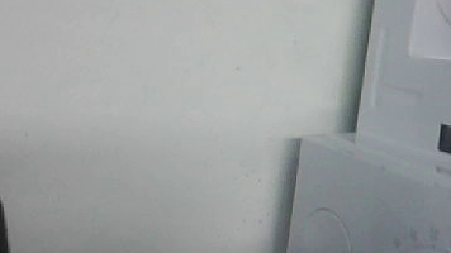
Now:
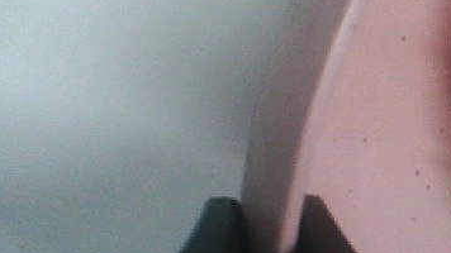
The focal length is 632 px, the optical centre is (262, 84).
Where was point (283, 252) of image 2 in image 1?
moved
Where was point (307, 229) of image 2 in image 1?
on the gripper
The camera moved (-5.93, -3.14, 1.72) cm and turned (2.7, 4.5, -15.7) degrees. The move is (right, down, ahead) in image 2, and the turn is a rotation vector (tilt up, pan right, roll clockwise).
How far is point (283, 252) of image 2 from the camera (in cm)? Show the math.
In image 1: it moved, so can't triangulate
Estimated depth ≈ 9.6 cm
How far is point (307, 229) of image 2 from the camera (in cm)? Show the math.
In image 1: it moves with the camera, so can't triangulate
Estimated depth ≈ 10.3 cm
